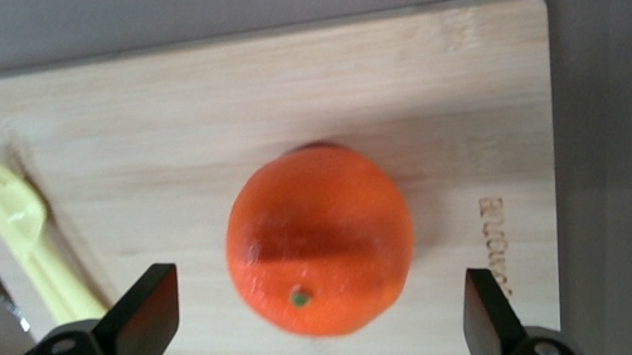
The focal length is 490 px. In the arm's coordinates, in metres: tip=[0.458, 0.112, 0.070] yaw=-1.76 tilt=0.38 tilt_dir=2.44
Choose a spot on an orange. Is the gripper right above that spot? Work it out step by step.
Orange: pixel (320, 239)
Where the gripper would land: (330, 269)
Gap right in the image ≈ -0.004 m
Gap up in the image ≈ 0.010 m
Image right, in the arm's axes = (cos(yaw), sin(yaw)) = (cos(-1.76), sin(-1.76)) = (-0.188, -0.982)
Image up, in the arm's axes = (-sin(yaw), cos(yaw)) = (0.982, -0.188)
Move = gap right * image right + gap up * image up = -0.004 * (-0.188, -0.982) + 0.010 * (0.982, -0.188) = (0.011, 0.002) m
Goal = tip + move = (0.458, 0.112) + (0.011, 0.002) = (0.469, 0.114) m
Distance to move = sqrt(0.011^2 + 0.002^2) = 0.011 m
Lined up (within 0.02 m)? 0.011 < 0.02, so yes
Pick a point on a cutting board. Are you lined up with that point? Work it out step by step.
Cutting board: pixel (261, 130)
Where the gripper would land: (330, 269)
Gap right in the image ≈ -0.042 m
Gap up in the image ≈ 0.028 m
Image right, in the arm's axes = (cos(yaw), sin(yaw)) = (cos(-1.76), sin(-1.76)) = (-0.188, -0.982)
Image up, in the arm's axes = (-sin(yaw), cos(yaw)) = (0.982, -0.188)
Move = gap right * image right + gap up * image up = -0.042 * (-0.188, -0.982) + 0.028 * (0.982, -0.188) = (0.035, 0.036) m
Goal = tip + move = (0.458, 0.112) + (0.035, 0.036) = (0.493, 0.148) m
Distance to move = sqrt(0.035^2 + 0.036^2) = 0.050 m
Lined up (within 0.02 m)? 0.050 >= 0.02, so no
